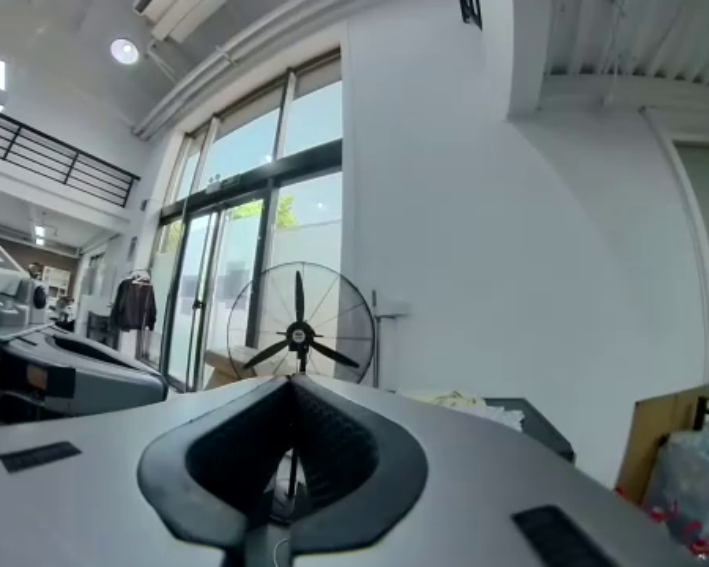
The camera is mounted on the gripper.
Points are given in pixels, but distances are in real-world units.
What's the as-the-crow-flies distance from pixel [360, 150] to pixel [141, 81]? 4.68 metres.
Which object has the greater depth, pixel [367, 284] or pixel [200, 140]? Pixel [200, 140].
What's the depth of pixel [141, 81] in this frame? 2.26 metres.
Distance of pixel [246, 174] from the lens? 2.31 metres.
So how far is pixel [367, 284] from pixel [246, 174]? 1.98 metres.
between pixel [426, 369] and pixel [360, 150] which is further from camera Pixel [360, 150].
i need the depth for pixel [460, 144] 1.34 metres.
how far is pixel [200, 140] from pixel [426, 369] in real life 4.56 metres.
